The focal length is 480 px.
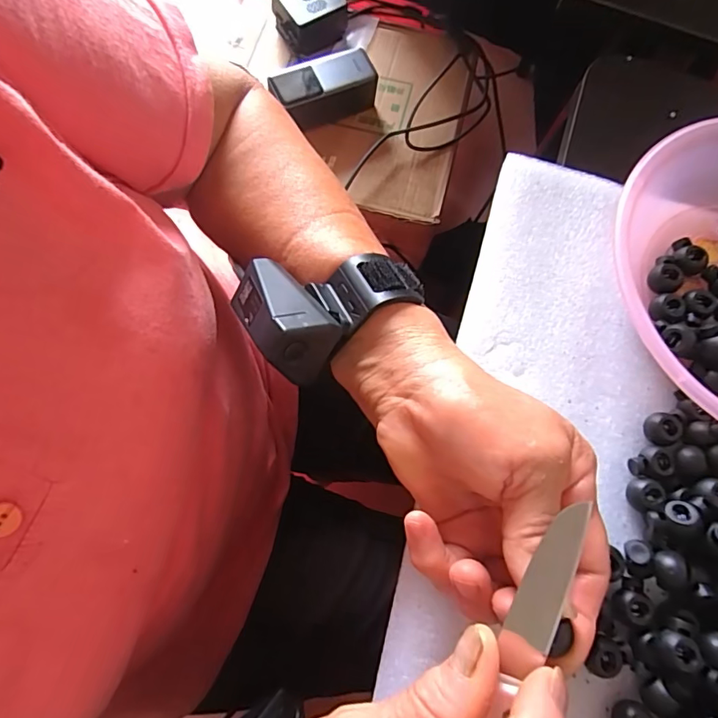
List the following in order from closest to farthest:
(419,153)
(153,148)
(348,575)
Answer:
1. (153,148)
2. (348,575)
3. (419,153)

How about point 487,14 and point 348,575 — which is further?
point 487,14

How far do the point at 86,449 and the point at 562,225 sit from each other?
28.1 cm

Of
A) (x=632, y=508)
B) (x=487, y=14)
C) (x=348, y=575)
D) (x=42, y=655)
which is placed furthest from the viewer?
(x=487, y=14)

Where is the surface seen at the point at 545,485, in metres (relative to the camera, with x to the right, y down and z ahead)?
(0.074, 0.050, 0.192)

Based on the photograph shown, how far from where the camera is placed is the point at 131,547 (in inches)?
8.43

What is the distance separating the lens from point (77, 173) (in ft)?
0.57

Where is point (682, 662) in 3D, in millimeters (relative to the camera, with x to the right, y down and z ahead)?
(144, 135, 216)

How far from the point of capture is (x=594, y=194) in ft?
0.99

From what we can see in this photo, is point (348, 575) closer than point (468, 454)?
No

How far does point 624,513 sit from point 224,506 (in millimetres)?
231

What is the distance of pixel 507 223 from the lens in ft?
0.97

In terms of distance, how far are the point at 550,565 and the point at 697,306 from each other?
7.26 inches

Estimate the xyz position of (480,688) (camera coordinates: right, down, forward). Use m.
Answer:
(0.042, 0.115, 0.169)

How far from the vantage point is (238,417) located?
310mm

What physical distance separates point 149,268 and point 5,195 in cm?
5.6

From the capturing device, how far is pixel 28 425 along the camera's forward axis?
0.18m

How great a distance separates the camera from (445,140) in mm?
614

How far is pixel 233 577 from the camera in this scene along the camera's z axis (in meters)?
0.37

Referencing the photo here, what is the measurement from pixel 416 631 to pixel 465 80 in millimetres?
639

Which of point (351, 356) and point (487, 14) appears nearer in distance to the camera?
point (351, 356)

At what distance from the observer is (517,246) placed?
0.964 feet

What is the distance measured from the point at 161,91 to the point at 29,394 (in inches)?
5.87
